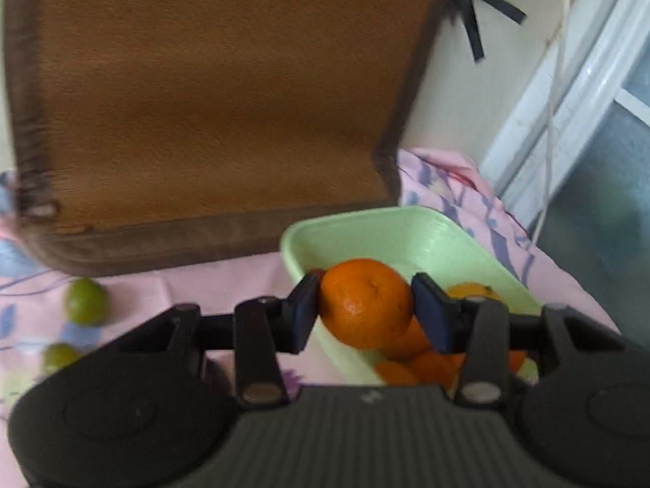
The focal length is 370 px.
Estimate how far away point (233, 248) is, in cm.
27.4
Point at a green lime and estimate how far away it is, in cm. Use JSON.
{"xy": [87, 301], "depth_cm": 16.2}
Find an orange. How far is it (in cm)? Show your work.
Location: (364, 297)
Endpoints: (365, 258), (365, 349)
Apparent size = 349 − 258 = 91 px
Physical size ≈ 3.6 cm
Depth = focal length × physical size / apparent size = 370 × 3.6 / 91 = 14.6 cm
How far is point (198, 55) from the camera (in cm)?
23.9
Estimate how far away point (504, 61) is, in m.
0.475
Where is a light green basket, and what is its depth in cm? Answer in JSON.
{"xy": [411, 239], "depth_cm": 33.6}
